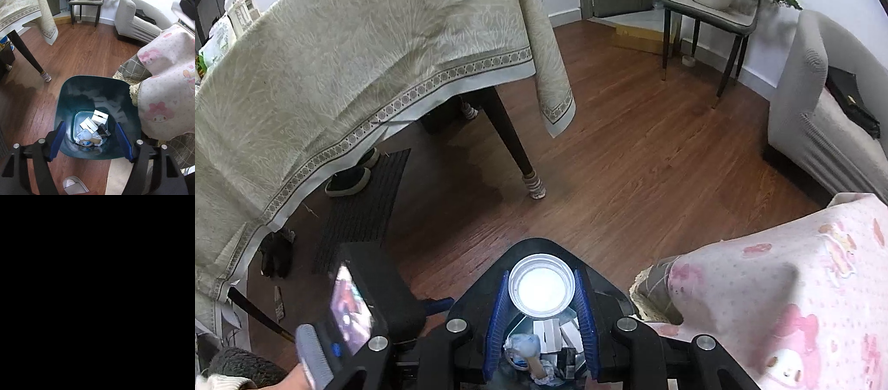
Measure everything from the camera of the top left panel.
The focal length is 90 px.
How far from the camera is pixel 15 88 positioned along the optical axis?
19.46 inches

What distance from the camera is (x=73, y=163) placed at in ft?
1.223

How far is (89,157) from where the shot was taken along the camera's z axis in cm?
17.7

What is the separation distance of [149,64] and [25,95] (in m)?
0.694

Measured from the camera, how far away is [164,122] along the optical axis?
159 millimetres

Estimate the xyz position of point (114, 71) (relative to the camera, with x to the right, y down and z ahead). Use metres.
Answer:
(0.134, -0.199, 0.679)

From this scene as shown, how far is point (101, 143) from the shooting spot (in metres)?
0.416

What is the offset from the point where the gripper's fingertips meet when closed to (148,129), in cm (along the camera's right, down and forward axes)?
(13.8, 4.1, 6.6)

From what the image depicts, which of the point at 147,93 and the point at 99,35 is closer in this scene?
the point at 147,93

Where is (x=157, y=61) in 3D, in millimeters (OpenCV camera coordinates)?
(160, -95, 193)

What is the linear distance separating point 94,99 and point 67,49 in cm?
61.4

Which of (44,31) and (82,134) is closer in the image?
(44,31)

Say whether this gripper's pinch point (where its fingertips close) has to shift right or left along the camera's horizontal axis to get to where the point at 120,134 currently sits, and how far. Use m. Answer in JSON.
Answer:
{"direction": "right", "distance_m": 0.037}

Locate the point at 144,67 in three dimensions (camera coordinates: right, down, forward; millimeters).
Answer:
(137, -86, 234)

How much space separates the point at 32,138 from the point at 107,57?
820 millimetres

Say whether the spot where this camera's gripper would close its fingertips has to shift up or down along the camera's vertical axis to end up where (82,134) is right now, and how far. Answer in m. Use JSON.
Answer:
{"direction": "down", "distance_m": 0.130}

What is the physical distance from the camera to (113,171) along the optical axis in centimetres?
37.5

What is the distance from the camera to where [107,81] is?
0.288m

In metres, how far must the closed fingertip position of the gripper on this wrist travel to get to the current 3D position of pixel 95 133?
0.332

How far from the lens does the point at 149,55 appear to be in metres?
0.206

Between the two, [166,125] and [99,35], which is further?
[99,35]

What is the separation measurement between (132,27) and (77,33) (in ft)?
2.103

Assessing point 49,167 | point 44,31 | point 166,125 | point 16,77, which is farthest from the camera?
point 16,77

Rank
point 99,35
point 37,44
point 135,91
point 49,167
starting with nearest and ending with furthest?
point 135,91 → point 49,167 → point 37,44 → point 99,35

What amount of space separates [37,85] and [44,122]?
27.0 centimetres

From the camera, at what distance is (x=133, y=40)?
1.017 meters

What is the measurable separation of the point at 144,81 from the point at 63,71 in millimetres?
560
